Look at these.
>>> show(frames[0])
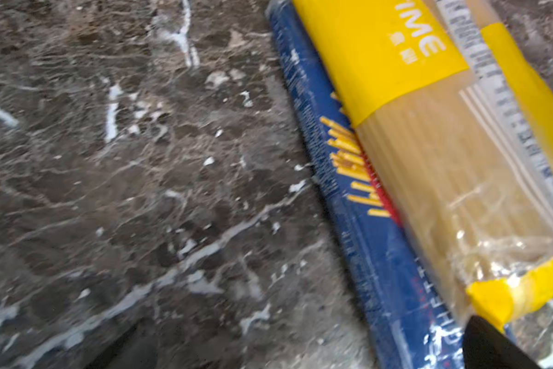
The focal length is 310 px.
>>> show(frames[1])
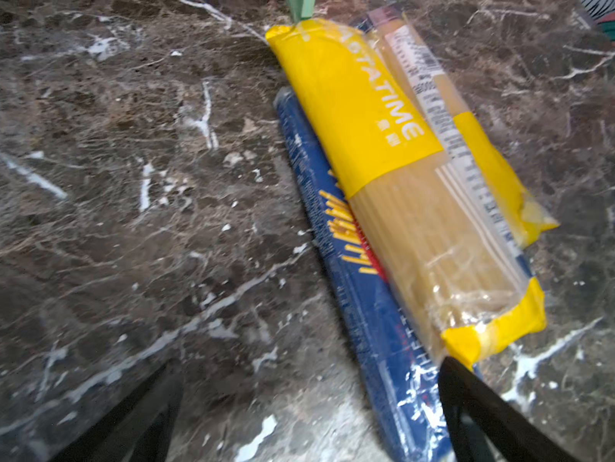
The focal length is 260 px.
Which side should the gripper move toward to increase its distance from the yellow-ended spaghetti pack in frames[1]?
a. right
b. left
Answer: b.
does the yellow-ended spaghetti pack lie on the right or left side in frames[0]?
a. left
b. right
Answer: b.
